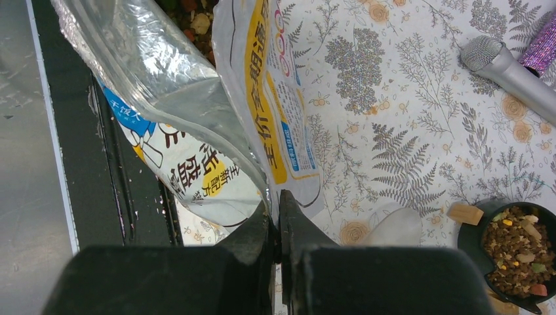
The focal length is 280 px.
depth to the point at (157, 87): 15.9 centimeters.
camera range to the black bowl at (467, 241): 37.4 centimeters.
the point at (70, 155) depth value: 38.3 centimeters.
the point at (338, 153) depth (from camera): 40.8 centimeters.
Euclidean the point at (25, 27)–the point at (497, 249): 70.3 centimeters.
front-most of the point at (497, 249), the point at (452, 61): The point at (497, 249).
